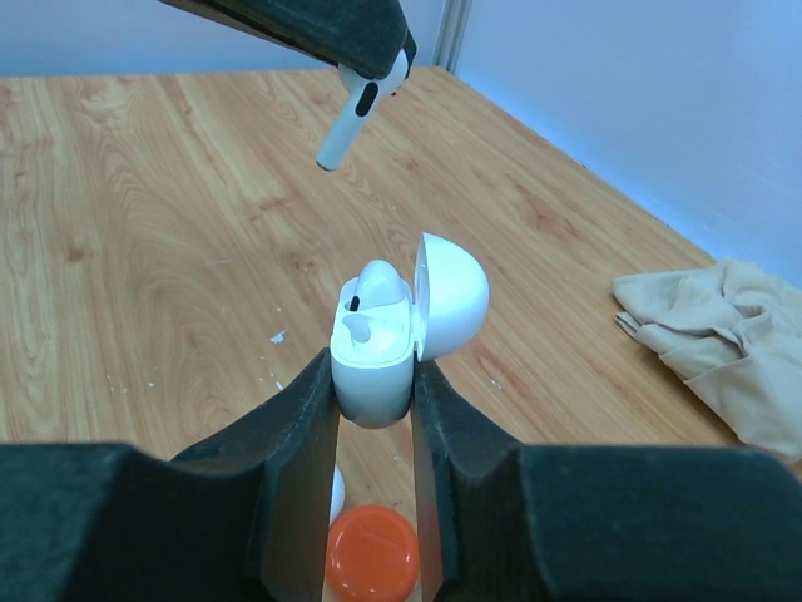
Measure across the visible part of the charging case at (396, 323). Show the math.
Actual size ≈ 4.8 cm
Endpoints: (336, 394), (462, 249)
Size in the image = √((462 − 336)² + (394 − 249)²) = 192 px
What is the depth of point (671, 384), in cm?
38.5
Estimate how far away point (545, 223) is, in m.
0.528
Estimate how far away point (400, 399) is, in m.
0.118
